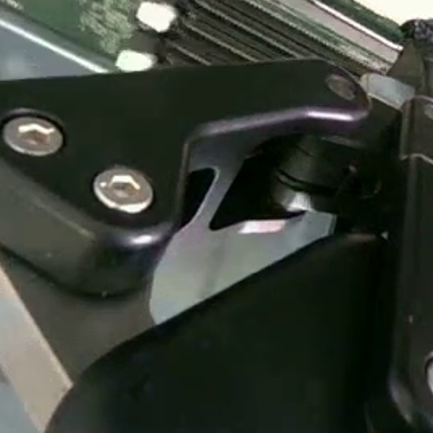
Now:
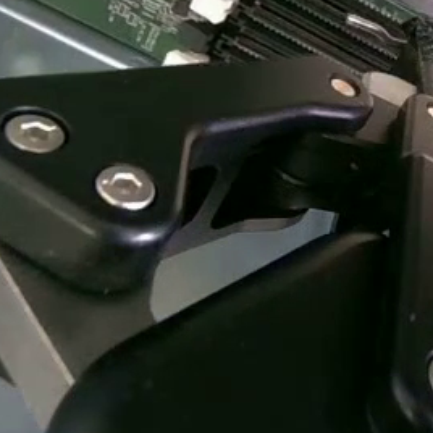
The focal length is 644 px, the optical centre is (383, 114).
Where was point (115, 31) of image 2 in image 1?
[85, 38]
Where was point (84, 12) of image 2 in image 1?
[61, 23]
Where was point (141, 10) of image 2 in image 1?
[104, 21]
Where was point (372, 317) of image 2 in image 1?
on the gripper
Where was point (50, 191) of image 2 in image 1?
on the gripper
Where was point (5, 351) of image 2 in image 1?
on the gripper
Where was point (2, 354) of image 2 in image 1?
on the gripper
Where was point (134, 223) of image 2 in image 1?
on the gripper
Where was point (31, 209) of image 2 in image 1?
on the gripper
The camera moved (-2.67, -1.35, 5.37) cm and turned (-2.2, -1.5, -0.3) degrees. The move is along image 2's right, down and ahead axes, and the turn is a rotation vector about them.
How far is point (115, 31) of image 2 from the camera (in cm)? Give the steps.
In image 1: (85, 38)
Lens distortion: small
With the camera's turn undone = (85, 38) rotated by (2.2, 1.5, 0.3) degrees = (104, 12)
Disparity in y = 12 - 31 = -19 px
Pixels from centre = 12 - 114 = -102 px
Depth = (focal length * move down - pixels from centre * move ahead) / disparity = (644 * (-1.35) - (-102) * 5.37) / (-19) = (-869.4 - (-547.74)) / (-19) = -321.66 / (-19) = 16.9 cm
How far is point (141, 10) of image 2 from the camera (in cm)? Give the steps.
In image 1: (104, 21)
Lens distortion: small
With the camera's turn undone = (104, 21) rotated by (2.2, 1.5, 0.3) degrees = (123, -5)
Disparity in x = 123 - 141 = -18 px
Pixels from centre = 123 - 383 = -260 px
Depth = (focal length * move right - pixels from centre * move ahead) / disparity = (644 * (-2.67) - (-260) * 5.37) / (-18) = (-1719.48 - (-1396.2)) / (-18) = -323.28 / (-18) = 18.0 cm
